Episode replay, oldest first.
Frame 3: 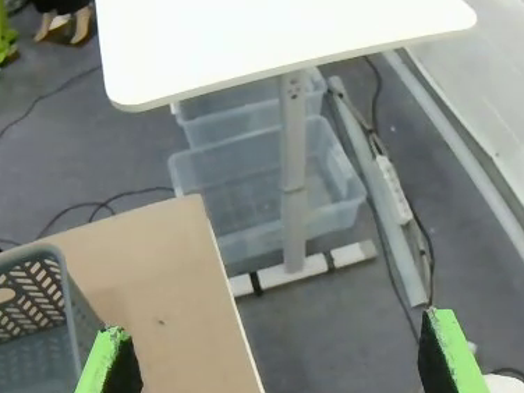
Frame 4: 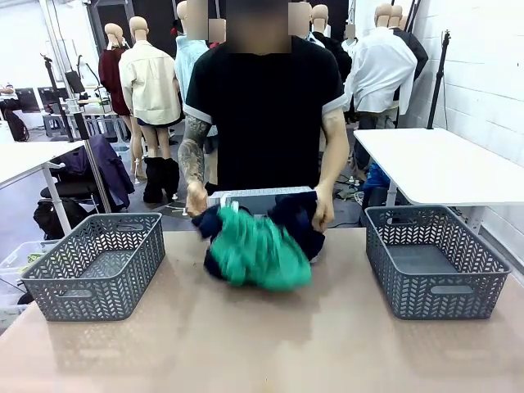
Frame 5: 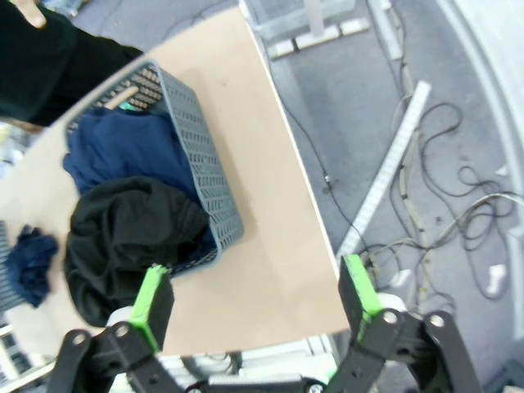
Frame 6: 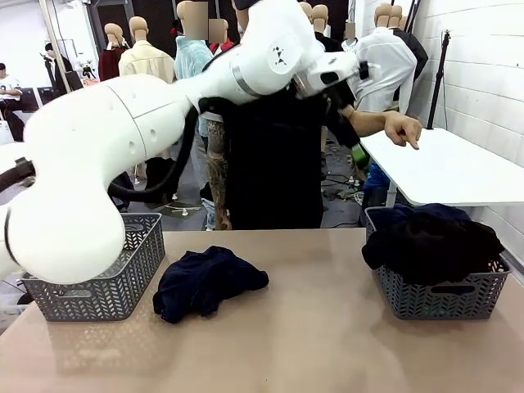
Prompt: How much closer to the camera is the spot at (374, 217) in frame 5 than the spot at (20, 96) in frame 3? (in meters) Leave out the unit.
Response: 0.8

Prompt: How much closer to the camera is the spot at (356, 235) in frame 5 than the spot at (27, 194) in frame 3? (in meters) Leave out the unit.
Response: 0.5

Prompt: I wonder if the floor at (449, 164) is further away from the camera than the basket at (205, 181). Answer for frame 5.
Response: yes

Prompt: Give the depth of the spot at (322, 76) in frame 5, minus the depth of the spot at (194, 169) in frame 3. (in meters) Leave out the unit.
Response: -0.3

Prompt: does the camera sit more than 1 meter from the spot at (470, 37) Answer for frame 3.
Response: yes

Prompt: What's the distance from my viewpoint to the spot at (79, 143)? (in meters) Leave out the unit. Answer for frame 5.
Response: 0.4

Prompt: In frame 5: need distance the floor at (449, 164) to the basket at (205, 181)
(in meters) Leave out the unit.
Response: 1.2

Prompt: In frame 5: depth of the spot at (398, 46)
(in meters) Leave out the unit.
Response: 1.2

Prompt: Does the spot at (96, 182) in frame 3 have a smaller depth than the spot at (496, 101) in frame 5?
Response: no

